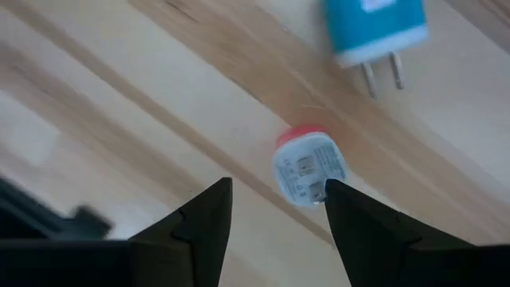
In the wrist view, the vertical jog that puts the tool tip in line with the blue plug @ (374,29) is 62 mm up.
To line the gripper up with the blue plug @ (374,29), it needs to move 32 mm to the right.
